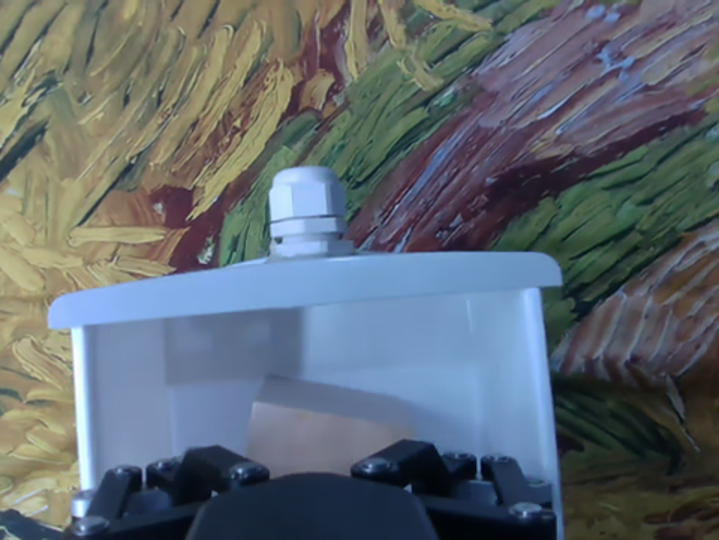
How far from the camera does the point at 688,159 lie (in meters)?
0.415

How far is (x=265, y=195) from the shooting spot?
40.7 centimetres

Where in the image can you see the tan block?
(315, 419)

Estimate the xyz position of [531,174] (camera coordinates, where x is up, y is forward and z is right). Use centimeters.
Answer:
(5.7, 41.2, 10.3)

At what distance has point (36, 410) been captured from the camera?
40.0cm

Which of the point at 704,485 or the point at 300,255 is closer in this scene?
the point at 300,255

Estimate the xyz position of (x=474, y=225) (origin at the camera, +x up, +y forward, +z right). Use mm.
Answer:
(27, 412, 69)

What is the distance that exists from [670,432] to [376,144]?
0.243 metres

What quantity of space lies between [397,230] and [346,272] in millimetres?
247

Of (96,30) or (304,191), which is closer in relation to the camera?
(304,191)

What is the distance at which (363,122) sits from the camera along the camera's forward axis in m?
0.410

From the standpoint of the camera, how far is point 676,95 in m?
0.415

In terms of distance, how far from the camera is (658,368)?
41.2 cm

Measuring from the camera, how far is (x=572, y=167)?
0.413m

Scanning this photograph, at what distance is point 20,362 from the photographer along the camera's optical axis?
0.400 metres

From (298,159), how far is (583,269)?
0.183 metres

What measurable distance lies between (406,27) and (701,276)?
230mm

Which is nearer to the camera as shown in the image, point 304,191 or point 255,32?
point 304,191
